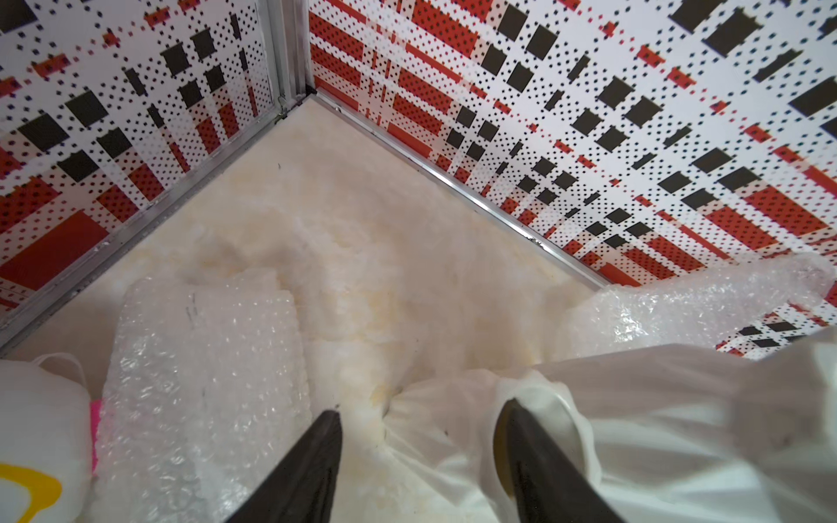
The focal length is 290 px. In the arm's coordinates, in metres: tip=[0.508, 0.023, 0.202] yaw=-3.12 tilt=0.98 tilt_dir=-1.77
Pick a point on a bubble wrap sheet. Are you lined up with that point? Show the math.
Bubble wrap sheet: at (207, 409)
Spot straight below the gripper: (356, 422)
Offset right in the picture ≈ -0.089 m
Offset up in the picture ≈ 0.007 m
Picture right, in the arm's axes = (cos(yaw), sin(yaw)) = (cos(-3.12), sin(-3.12)) = (-1.000, -0.022)
Picture up, in the arm's axes = (-sin(yaw), cos(yaw)) = (0.022, -1.000)
Move = offset right × picture right + offset up × picture up = -0.089 × (-1.000, -0.022) + 0.007 × (0.022, -1.000) = (0.089, -0.005) m
Target = tip + move = (0.508, 0.023) + (0.089, -0.005) = (0.597, 0.018) m
Distance to move = √(0.089² + (-0.005)²) = 0.089 m
Lined up (within 0.02 m)? 0.089 ≥ 0.02, so no
